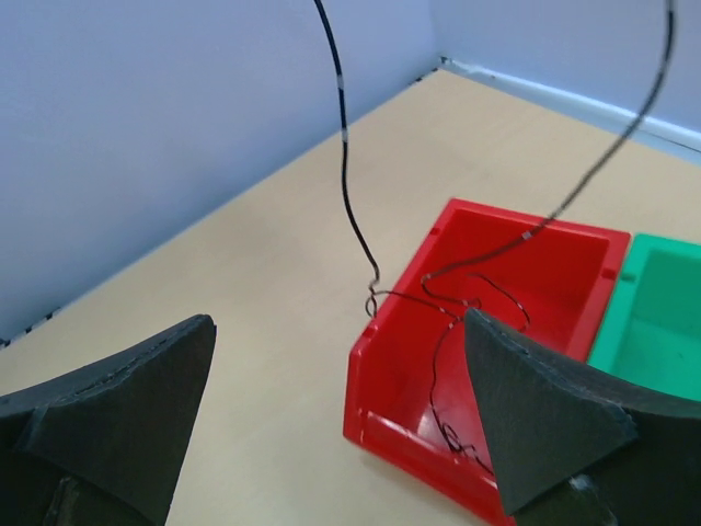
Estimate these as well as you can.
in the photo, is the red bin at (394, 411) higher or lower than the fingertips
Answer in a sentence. In the photo, the red bin at (394, 411) appears lower than the fingertips.
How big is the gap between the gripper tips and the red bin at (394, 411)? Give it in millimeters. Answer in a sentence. The Euclidean distance from the gripper fingertips to the red bin at (394, 411) is 184 millimeters.
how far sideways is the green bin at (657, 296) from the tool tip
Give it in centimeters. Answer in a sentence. The left/right displacement of the green bin at (657, 296) relative to the tool tip is 19.8 centimeters to the right.
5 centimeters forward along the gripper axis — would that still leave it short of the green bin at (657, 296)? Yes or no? yes
